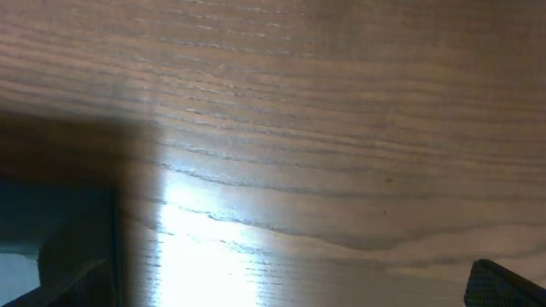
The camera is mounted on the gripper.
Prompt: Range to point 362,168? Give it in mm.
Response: 237 millimeters

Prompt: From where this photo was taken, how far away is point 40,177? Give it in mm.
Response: 244 millimeters

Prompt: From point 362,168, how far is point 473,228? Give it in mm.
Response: 89 millimeters

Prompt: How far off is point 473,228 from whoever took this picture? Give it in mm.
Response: 246 millimeters

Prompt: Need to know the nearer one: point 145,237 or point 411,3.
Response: point 411,3

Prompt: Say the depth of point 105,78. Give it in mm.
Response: 228 millimeters

